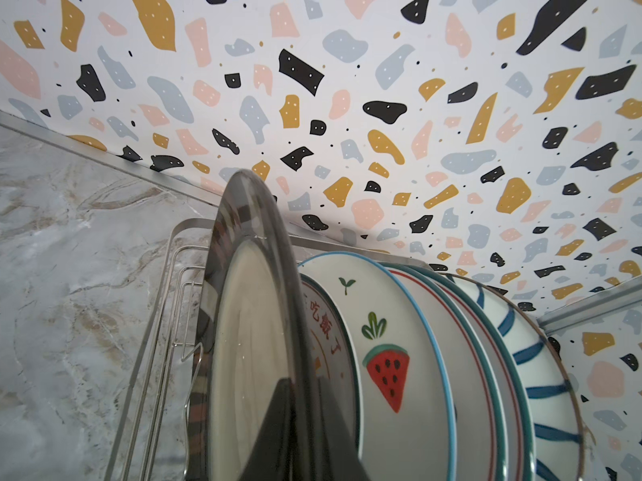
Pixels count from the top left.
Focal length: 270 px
[request] What is the depth value of the surface at [618, 388]? Use millimetres.
[reply] 522 mm
[request] What is the depth value of the surface at [174, 180]? Use millimetres.
[reply] 403 mm
[request] What is the depth value of the surface at [38, 215]? Use millimetres.
[reply] 282 mm
[request] What is the depth value of the surface at [237, 58]? Use millimetres.
[reply] 295 mm
[request] What is the depth value of the surface at [246, 86]? Use millimetres.
[reply] 316 mm
[request] What is the depth value of the surface at [402, 363]? Use millimetres.
[reply] 162 mm
[request] What depth does the camera see the surface at [320, 240] at? Use millimetres.
[reply] 481 mm
